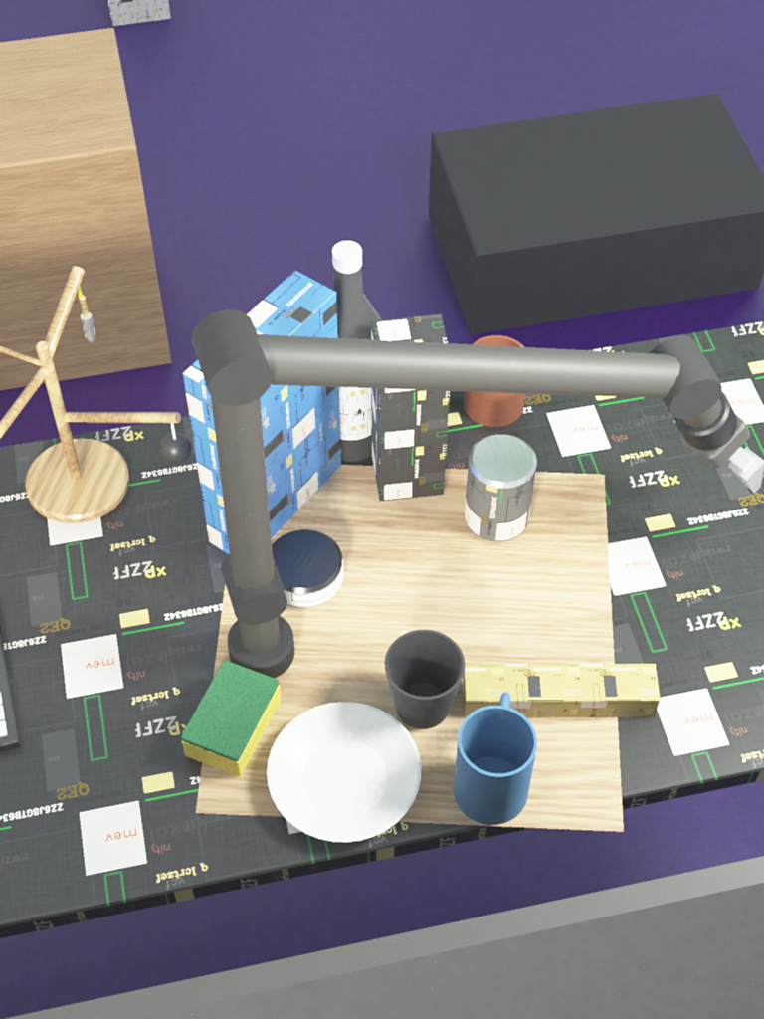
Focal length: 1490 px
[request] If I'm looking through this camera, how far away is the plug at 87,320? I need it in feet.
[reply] 5.3 ft
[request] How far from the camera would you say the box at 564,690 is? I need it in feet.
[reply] 5.0 ft
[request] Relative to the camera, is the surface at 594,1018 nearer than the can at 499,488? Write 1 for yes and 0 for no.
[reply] 1
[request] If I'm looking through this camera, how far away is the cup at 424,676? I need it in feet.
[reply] 5.1 ft
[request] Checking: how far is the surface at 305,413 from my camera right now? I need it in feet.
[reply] 5.3 ft
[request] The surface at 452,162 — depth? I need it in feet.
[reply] 10.0 ft
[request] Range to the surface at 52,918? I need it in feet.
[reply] 4.7 ft
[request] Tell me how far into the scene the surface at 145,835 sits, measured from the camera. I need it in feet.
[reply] 4.8 ft
